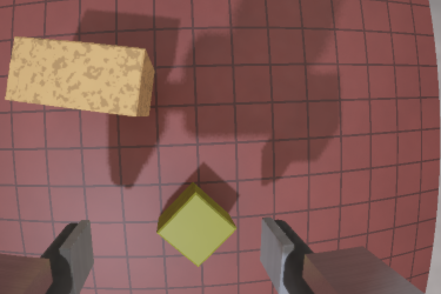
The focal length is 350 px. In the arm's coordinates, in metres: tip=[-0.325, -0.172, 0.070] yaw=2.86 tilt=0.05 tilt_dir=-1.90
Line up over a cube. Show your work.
Cube: at (195, 225)
Going straight down, the gripper lands at: (176, 223)
Error right in the image ≈ 0.012 m
Error up in the image ≈ -0.001 m
Image right, in the arm's axes = (cos(yaw), sin(yaw)) = (cos(2.86), sin(2.86)) = (-0.961, 0.278)
Image up, in the arm's axes = (-sin(yaw), cos(yaw)) = (-0.278, -0.961)
Move = error right × image right + error up × image up = 0.012 × (-0.961, 0.278) + (-0.001) × (-0.278, -0.961) = (-0.011, 0.004) m
Goal = tip + move = (-0.325, -0.172) + (-0.011, 0.004) = (-0.336, -0.168) m
Length of the move = √((-0.011)² + 0.004²) = 0.012 m
Lined up before the move (within 0.02 m)? 0.012 < 0.02, so yes
